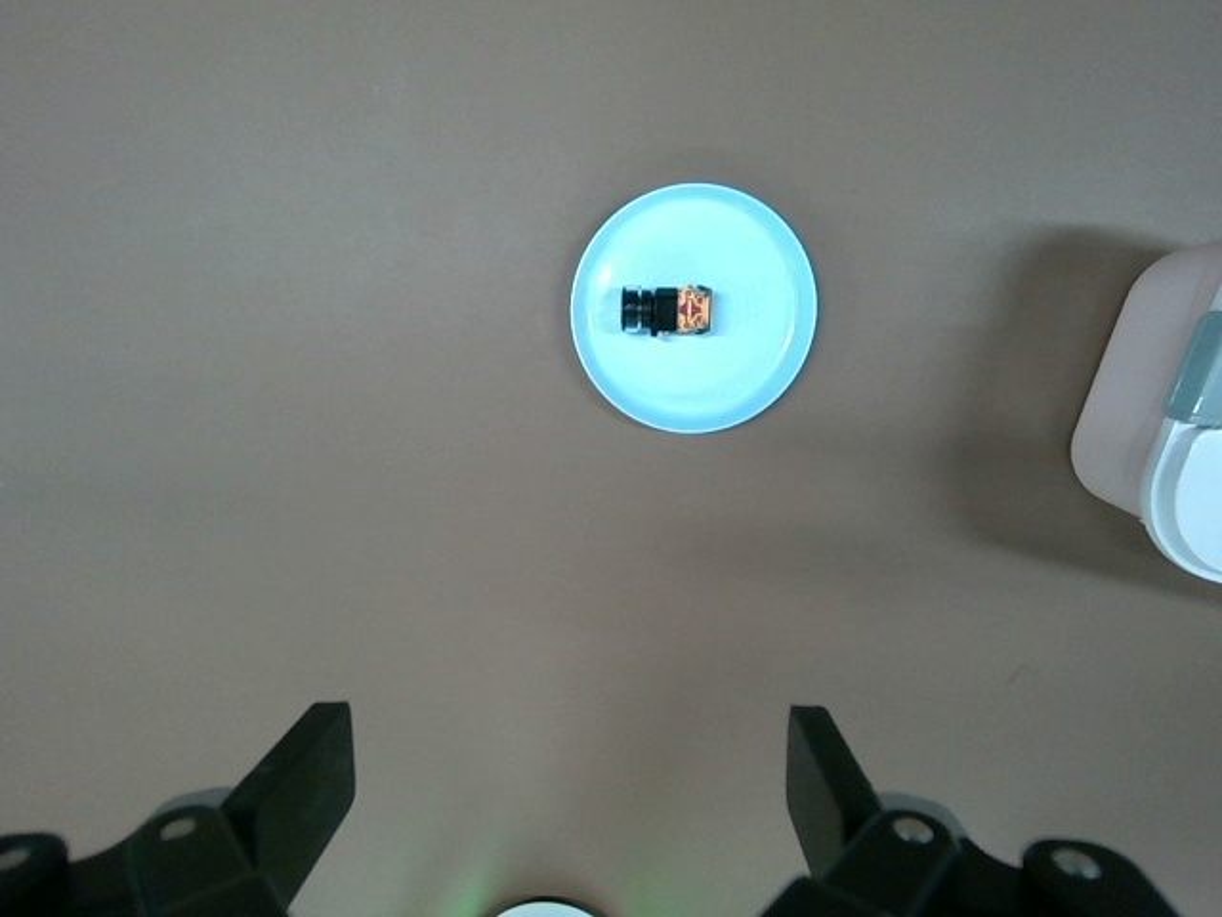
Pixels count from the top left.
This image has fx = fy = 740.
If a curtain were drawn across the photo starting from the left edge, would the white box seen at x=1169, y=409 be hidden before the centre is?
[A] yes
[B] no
[B] no
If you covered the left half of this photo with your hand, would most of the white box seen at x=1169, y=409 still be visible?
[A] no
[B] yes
[B] yes
